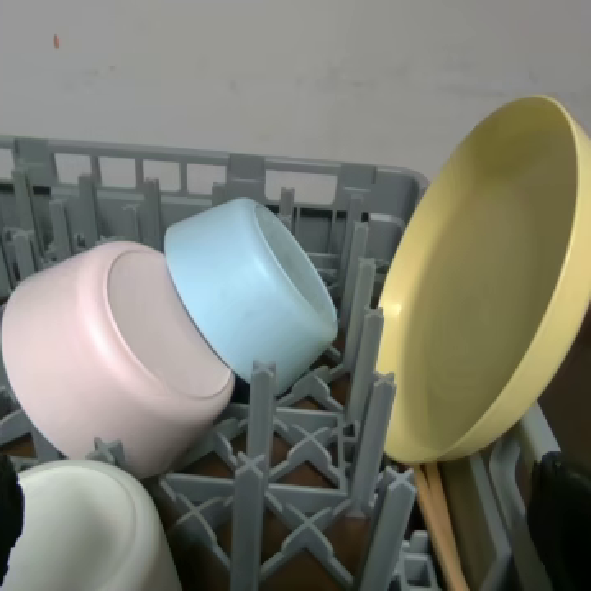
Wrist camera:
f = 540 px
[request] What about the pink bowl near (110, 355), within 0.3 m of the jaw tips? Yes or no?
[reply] yes
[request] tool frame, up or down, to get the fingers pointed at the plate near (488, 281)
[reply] down
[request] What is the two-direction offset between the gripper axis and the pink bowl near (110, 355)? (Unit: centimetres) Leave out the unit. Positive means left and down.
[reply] [6.6, 4.9]
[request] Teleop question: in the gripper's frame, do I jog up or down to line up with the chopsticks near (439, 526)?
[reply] down
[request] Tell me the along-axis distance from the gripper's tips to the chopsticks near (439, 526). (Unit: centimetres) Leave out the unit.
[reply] 10.2
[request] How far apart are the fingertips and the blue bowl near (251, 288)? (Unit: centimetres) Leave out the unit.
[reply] 17.6
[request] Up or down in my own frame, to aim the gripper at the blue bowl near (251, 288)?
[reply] down
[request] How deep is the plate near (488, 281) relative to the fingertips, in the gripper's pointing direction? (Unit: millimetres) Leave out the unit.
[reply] 178
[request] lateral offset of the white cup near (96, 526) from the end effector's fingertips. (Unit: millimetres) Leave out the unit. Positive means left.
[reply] 47
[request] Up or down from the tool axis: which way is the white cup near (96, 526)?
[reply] down
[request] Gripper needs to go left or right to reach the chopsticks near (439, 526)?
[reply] right
